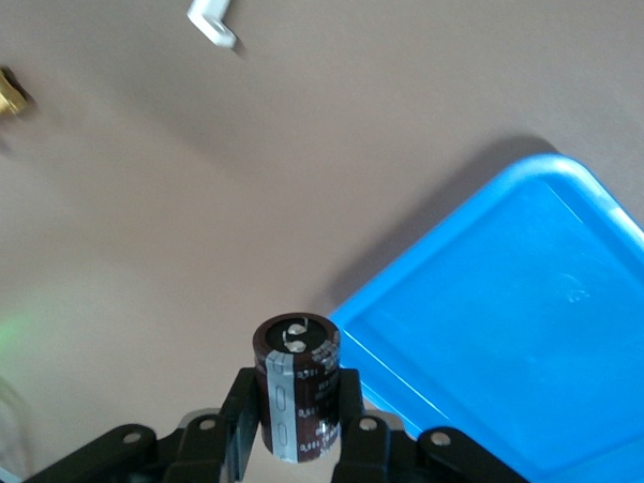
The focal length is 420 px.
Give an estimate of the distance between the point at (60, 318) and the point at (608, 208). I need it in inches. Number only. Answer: 21
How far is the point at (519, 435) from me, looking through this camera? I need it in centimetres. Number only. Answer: 42
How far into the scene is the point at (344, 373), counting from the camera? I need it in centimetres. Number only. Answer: 15
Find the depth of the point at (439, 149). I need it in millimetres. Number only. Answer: 313
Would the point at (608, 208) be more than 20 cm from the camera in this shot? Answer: Yes
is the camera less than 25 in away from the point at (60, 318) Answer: Yes
